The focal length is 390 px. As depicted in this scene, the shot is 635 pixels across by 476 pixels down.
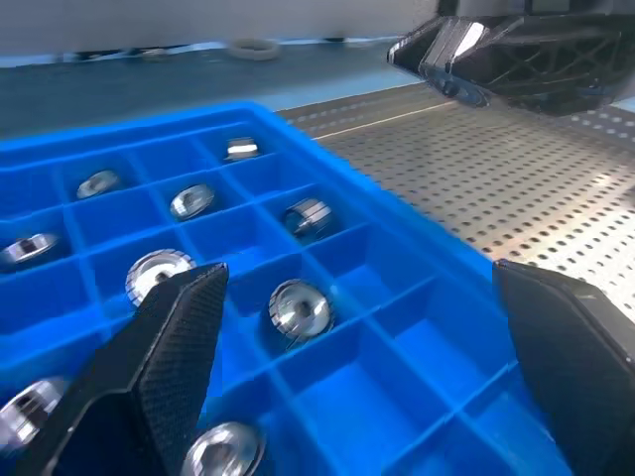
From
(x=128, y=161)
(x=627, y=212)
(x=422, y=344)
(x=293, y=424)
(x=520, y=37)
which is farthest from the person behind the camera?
(x=627, y=212)

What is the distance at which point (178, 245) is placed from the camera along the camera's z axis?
230mm

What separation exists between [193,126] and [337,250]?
0.524 ft

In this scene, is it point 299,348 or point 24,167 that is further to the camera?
point 24,167

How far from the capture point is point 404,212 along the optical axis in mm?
240

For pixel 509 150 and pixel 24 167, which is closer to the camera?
pixel 24 167

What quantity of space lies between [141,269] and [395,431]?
15.1cm

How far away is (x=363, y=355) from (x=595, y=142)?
0.469 metres

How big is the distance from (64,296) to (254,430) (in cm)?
12.9

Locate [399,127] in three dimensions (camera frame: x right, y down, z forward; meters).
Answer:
(0.102, -0.136, 0.478)

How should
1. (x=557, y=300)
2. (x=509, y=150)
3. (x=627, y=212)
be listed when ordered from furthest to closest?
1. (x=509, y=150)
2. (x=627, y=212)
3. (x=557, y=300)

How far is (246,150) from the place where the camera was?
321 mm

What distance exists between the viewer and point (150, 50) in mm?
625

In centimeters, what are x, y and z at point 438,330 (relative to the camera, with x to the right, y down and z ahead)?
(7.0, 5.3, 22.2)

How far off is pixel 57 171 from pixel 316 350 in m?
0.216

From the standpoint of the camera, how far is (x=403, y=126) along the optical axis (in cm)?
48.1

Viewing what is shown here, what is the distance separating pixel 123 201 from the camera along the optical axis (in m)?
0.250

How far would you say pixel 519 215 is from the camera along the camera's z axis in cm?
33.7

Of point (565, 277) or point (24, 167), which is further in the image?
point (24, 167)

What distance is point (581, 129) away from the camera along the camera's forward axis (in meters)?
0.503

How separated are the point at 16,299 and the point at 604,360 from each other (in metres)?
0.235

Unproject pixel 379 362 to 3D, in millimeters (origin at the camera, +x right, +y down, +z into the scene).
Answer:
(31, 61, 190)

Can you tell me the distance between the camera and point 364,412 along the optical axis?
0.595 feet
